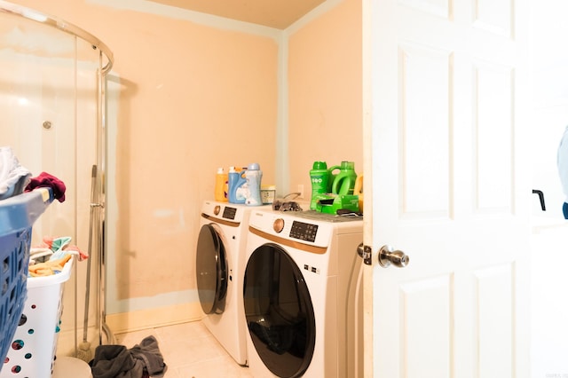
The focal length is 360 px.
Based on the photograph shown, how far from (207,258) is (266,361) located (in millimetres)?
864

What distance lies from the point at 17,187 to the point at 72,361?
1.61 meters

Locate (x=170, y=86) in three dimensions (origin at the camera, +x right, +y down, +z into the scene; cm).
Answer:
(-84, -76, 270)

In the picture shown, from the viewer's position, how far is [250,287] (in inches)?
71.9

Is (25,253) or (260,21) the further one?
(260,21)

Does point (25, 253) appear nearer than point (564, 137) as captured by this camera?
Yes

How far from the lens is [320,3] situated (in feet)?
8.67

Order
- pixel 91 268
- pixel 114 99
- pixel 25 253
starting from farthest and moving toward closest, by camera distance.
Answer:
1. pixel 114 99
2. pixel 91 268
3. pixel 25 253

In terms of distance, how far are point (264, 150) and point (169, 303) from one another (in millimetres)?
1416

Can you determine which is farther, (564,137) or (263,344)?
(564,137)

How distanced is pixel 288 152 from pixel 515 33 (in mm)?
1943

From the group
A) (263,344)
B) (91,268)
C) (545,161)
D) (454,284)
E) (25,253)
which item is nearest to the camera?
(25,253)

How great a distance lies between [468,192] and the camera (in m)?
1.25

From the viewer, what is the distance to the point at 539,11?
8.29 ft

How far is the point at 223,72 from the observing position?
2.88m

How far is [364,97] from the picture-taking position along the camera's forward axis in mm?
1050

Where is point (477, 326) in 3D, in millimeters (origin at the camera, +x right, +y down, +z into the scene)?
(680, 486, 1277)

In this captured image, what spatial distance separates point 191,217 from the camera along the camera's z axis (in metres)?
2.78

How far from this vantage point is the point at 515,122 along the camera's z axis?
4.52 feet

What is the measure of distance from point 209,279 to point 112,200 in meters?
0.92

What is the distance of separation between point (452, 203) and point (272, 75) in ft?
7.35

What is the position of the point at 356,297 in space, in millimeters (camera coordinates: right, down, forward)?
(286, 430, 1435)

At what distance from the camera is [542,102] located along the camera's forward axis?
4625mm
